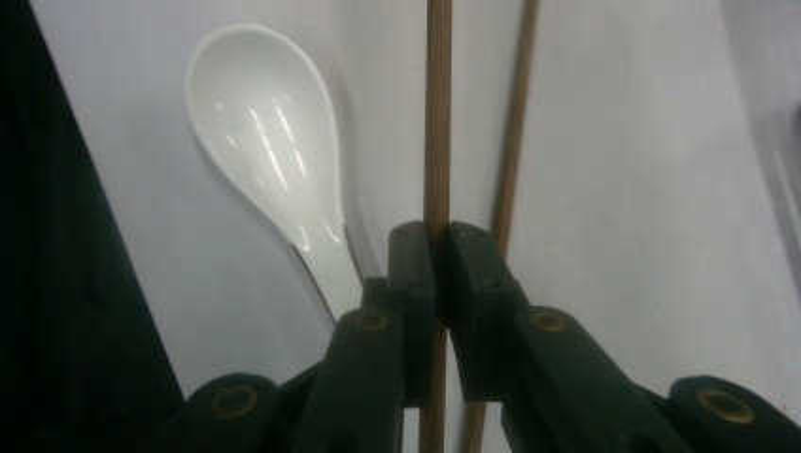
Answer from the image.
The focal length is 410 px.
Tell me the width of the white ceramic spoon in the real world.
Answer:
34 millimetres
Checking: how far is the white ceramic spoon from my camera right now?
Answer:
128 millimetres
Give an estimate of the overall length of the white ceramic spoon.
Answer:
81 millimetres
